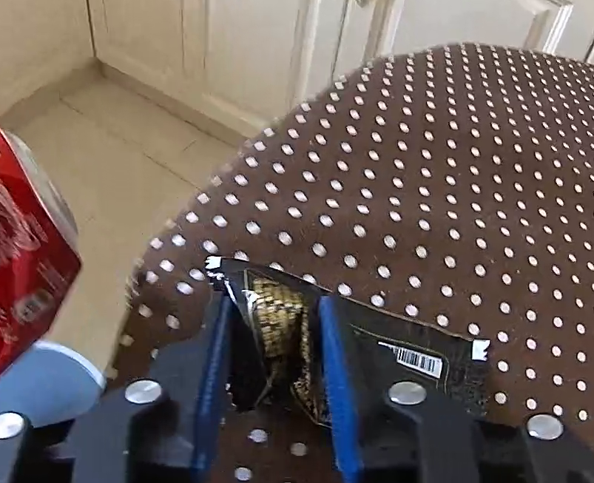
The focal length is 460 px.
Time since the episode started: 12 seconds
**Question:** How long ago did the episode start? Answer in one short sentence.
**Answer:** The episode started 12 seconds ago.

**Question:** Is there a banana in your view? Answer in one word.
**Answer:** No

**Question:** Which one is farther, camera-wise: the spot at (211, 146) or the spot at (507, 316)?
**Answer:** The spot at (211, 146) is further.

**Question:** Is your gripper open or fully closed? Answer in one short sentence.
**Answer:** My gripper is open, with a gap between its fingers.

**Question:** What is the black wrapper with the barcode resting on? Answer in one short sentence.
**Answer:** It is resting on the brown cloth with white dots.

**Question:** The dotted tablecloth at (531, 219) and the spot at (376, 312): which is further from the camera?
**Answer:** The dotted tablecloth at (531, 219), it's more distant.

